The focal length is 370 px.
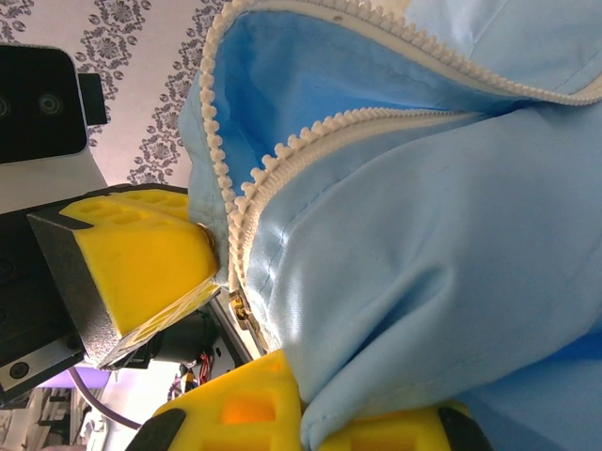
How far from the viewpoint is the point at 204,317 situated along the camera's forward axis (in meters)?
0.465

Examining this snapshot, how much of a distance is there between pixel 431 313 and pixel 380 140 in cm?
4.1

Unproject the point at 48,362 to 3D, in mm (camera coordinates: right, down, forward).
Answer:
(-98, 52, 143)

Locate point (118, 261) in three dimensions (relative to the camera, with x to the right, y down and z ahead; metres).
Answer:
(-0.052, 0.009, 0.104)

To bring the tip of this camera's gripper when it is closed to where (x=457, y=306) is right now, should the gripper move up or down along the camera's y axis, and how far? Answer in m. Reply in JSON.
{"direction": "up", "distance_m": 0.022}

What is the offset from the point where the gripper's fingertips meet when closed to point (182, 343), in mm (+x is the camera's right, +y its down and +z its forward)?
(-138, 97, 335)

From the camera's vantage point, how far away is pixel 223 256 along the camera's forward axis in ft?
0.357

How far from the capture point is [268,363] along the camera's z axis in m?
0.082

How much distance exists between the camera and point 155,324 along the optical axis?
4.73 inches

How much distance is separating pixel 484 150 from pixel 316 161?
0.037m

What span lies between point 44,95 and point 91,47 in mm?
529

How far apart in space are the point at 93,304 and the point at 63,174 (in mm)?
75

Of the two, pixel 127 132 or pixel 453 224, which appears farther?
pixel 127 132

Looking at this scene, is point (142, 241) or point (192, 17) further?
point (192, 17)

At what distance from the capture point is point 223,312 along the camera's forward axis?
1.510ft

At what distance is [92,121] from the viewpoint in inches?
6.53

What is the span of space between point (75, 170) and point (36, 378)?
0.085 metres

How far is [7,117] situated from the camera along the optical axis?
5.45 inches

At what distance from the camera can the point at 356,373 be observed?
0.060 meters

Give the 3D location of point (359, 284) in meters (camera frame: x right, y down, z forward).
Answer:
(0.011, 0.010, 0.069)

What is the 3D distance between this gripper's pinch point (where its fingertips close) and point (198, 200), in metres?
0.055

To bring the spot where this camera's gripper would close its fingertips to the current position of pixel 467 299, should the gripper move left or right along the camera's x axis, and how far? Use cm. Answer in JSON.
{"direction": "right", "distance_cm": 2.8}

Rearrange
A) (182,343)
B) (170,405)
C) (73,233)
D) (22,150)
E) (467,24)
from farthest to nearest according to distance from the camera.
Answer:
(182,343) → (467,24) → (22,150) → (73,233) → (170,405)

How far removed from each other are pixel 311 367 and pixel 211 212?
0.055 m

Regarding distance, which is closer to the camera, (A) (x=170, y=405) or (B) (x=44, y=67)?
(A) (x=170, y=405)

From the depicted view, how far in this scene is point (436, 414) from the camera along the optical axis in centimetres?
6.2

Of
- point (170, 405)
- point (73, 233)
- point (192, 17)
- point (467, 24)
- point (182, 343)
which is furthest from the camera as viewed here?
point (192, 17)
